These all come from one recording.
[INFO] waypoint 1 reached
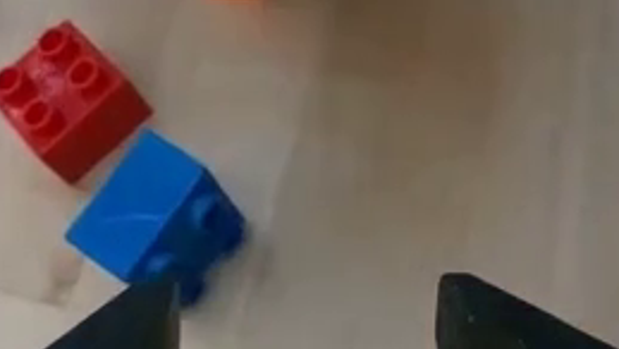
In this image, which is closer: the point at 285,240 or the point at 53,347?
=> Measured from the camera, the closer of the point at 285,240 and the point at 53,347 is the point at 53,347.
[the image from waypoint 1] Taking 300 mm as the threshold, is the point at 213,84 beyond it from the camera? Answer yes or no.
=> no
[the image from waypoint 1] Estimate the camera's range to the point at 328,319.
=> The z-distance from the camera to the point at 328,319 is 183 mm.
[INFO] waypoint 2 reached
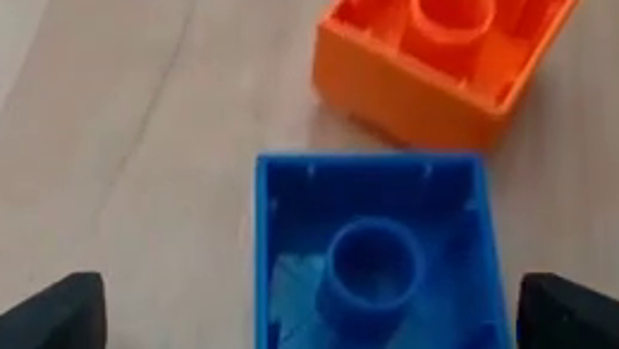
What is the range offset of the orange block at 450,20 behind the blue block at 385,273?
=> Depth-wise, the orange block at 450,20 exceeds the blue block at 385,273 by 23 mm.
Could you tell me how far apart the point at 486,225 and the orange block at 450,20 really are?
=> Straight-line distance, the point at 486,225 to the orange block at 450,20: 40 mm.
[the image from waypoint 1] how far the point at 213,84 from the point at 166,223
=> distance from the point at 213,84 to the point at 166,223 is roughly 61 mm
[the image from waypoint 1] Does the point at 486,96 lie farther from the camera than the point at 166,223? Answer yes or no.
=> yes
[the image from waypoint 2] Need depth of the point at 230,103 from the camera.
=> The distance between the lens and the point at 230,103 is 141 mm.
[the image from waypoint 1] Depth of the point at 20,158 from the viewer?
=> The z-distance from the camera to the point at 20,158 is 219 mm.
